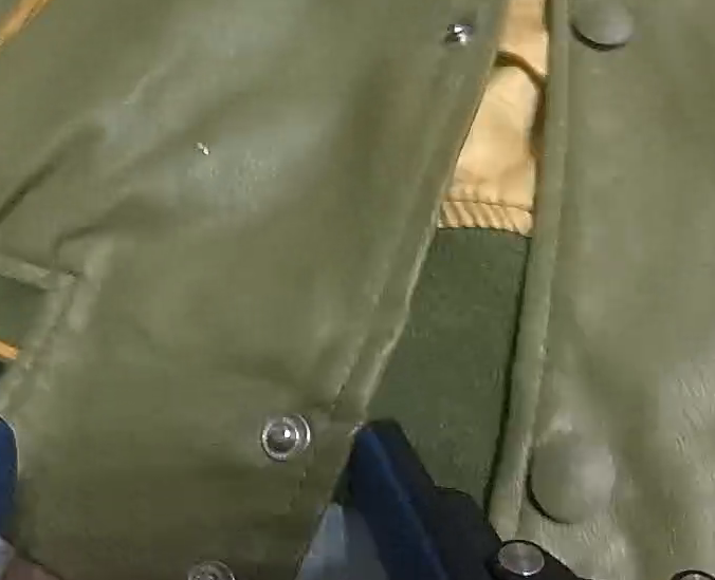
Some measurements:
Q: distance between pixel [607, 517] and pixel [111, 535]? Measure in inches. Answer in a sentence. Pixel [607, 517] and pixel [111, 535] are 3.6 inches apart.
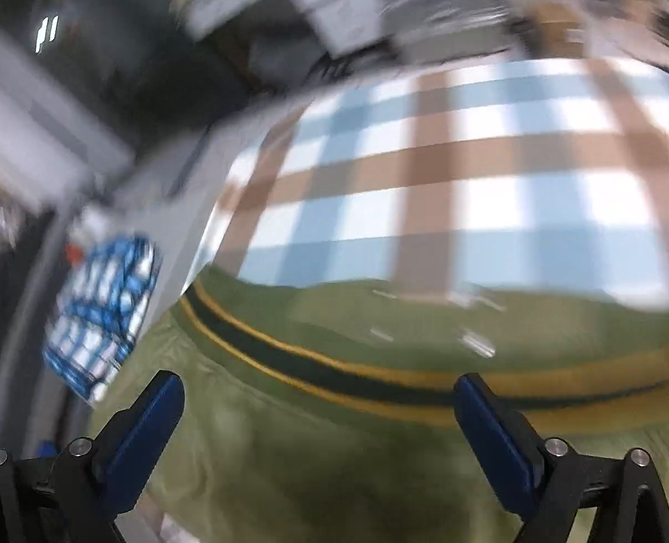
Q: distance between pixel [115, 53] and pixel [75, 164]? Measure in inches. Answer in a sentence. Pixel [115, 53] and pixel [75, 164] are 54.9 inches apart.
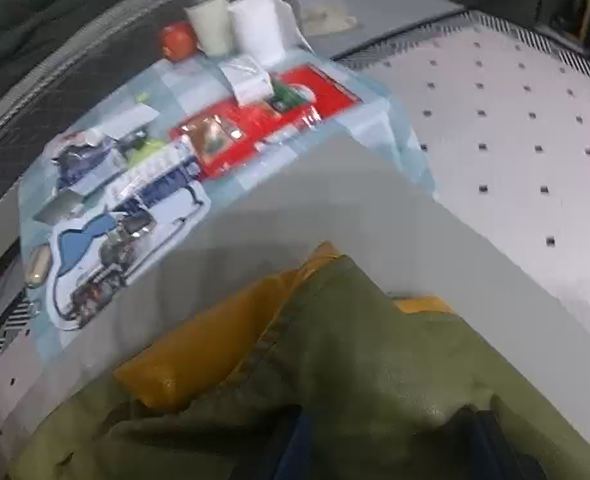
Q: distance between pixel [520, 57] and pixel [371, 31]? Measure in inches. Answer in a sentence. Pixel [520, 57] and pixel [371, 31] are 21.8 inches apart.
